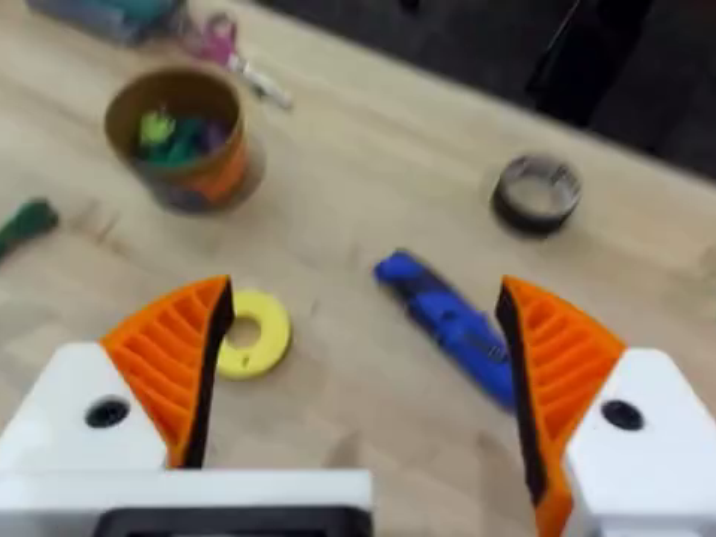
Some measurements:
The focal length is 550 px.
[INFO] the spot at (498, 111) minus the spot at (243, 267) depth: 4 in.
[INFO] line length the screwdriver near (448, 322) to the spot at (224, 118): 13 in.
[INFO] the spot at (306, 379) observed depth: 21 in.
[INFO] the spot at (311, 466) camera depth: 19 in.
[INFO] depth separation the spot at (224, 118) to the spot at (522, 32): 49 in.
